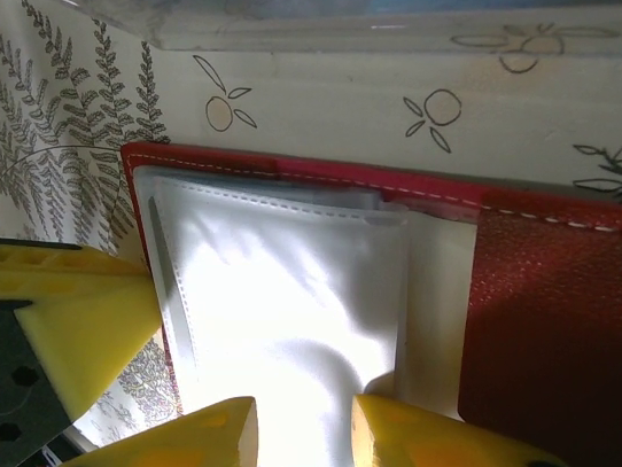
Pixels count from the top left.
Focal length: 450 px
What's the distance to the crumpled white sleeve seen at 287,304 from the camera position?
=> 99 millimetres.
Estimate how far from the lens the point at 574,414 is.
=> 71 millimetres.
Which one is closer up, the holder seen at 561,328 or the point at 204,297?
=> The holder seen at 561,328.
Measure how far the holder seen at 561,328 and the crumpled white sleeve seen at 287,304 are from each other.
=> 53 millimetres.
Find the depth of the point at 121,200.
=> 142 millimetres.
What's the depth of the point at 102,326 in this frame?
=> 122 millimetres.
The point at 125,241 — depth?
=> 150 millimetres.
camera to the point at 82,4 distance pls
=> 119 millimetres.
